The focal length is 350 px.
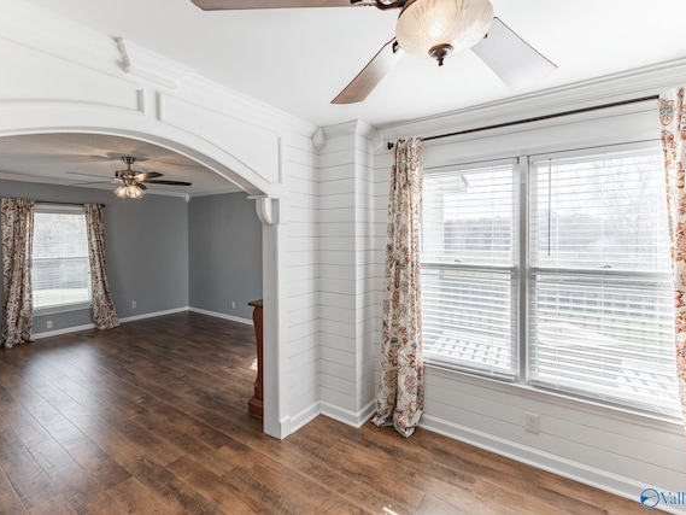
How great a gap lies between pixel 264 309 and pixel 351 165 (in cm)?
138

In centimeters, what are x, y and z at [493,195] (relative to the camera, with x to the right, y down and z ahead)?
(112, -46, 263)

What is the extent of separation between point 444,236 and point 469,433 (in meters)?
1.54

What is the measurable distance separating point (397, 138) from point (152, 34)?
6.33 feet

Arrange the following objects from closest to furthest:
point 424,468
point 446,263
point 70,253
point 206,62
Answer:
point 206,62, point 424,468, point 446,263, point 70,253

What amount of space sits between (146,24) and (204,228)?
5.86 m

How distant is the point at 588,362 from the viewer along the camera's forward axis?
7.72ft

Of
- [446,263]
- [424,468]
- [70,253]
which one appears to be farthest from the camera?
[70,253]

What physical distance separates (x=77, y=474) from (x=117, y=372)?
2.00 meters

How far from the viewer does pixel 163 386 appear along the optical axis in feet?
12.0

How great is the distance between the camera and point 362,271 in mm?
2947

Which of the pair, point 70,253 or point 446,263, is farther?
point 70,253

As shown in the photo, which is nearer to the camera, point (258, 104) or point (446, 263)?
point (258, 104)

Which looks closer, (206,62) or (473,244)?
(206,62)

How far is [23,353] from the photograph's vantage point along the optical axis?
4613mm

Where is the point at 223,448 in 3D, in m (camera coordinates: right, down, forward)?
(-0.91, 1.45, 2.59)

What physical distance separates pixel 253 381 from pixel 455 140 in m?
3.18

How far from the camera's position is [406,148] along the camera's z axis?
9.19 ft

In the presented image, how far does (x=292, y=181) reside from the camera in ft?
9.22

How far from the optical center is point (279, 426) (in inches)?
107

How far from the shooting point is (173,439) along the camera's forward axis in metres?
2.68

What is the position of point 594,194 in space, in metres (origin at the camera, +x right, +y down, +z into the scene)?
(1.62, -0.41, 2.30)

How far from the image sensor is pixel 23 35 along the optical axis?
1.39 m
